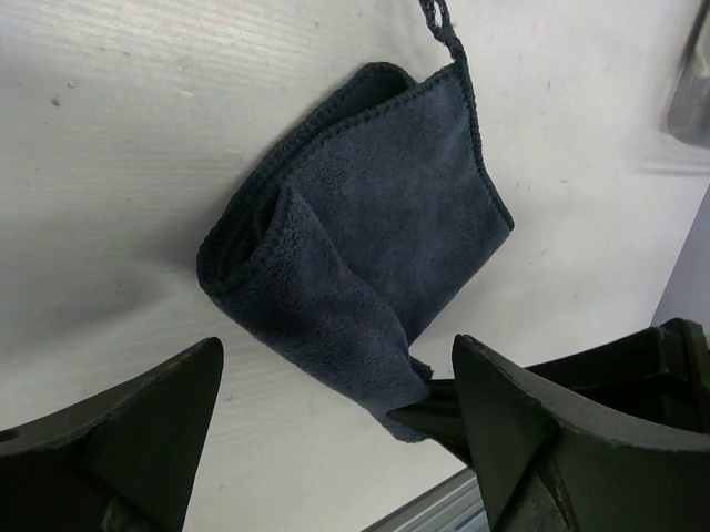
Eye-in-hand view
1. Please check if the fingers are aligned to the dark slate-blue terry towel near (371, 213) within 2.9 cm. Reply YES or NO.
YES
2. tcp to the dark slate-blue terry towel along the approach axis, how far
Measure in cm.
Something like 7.8 cm.
